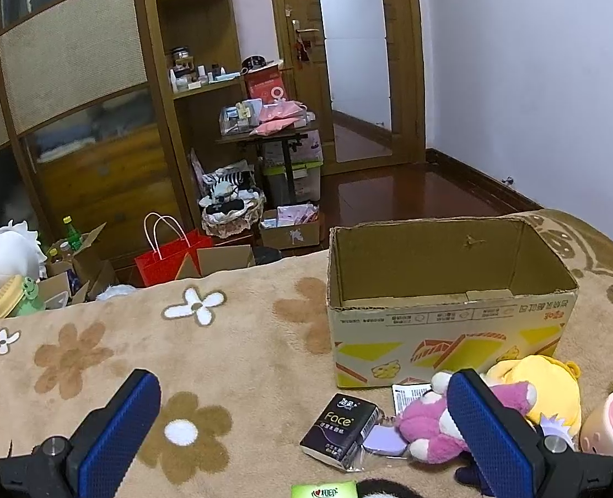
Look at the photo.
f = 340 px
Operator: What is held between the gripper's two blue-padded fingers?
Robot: Nothing, the gripper is open
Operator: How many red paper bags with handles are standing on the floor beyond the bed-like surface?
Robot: There is one red bag with handles there.
Operator: whats closer to the camera the red bag @ (x=168, y=259) or the yellow plush @ (x=546, y=389)
Reply in plain English.
Robot: I'd say the yellow plush.
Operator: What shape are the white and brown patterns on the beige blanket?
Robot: Flower shapes
Operator: What's the distance to the black tissue pack @ (x=342, y=430) from the camera position? Measure in centimetres. Reply in plain English.
Robot: Around 25.8cm.
